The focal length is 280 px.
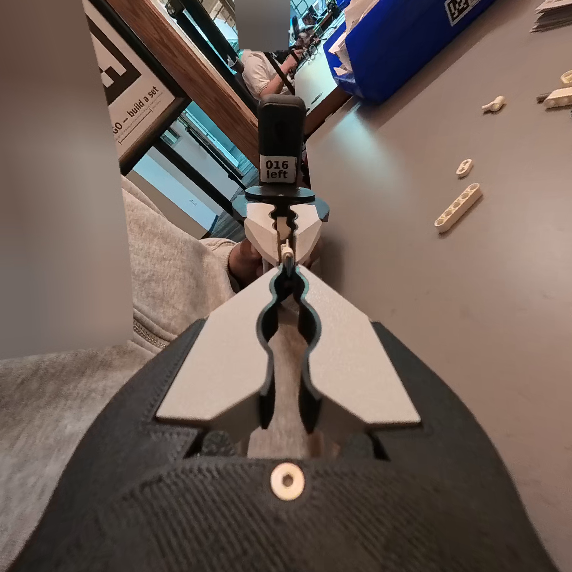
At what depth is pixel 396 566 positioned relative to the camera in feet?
0.13

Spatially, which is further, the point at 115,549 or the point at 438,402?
the point at 438,402

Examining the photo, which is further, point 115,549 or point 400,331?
point 400,331

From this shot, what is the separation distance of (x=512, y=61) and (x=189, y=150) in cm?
486.4

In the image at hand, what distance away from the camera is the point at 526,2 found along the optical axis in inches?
12.08

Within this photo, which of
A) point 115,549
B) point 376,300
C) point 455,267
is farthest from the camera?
point 376,300

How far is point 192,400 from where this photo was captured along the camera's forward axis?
68 millimetres

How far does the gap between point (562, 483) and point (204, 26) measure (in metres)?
0.76

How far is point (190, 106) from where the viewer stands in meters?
4.80

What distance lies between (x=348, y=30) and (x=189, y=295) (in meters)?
0.45

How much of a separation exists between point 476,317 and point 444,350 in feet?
0.08

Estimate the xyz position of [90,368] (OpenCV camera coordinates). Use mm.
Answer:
(-116, 49, 164)

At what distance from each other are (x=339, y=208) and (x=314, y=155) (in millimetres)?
245

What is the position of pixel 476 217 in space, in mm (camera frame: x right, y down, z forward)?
(129, -46, 186)

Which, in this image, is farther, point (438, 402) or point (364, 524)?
point (438, 402)

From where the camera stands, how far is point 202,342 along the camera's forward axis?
85 mm

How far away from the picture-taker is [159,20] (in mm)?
1365

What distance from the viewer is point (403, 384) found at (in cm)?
7.2

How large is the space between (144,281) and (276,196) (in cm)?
14.2

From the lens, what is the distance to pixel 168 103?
58.3 centimetres

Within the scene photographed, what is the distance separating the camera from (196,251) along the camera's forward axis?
30.1 centimetres

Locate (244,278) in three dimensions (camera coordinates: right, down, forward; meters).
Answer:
(-0.048, -0.008, 0.312)

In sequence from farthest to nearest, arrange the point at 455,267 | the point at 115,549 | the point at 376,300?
1. the point at 376,300
2. the point at 455,267
3. the point at 115,549
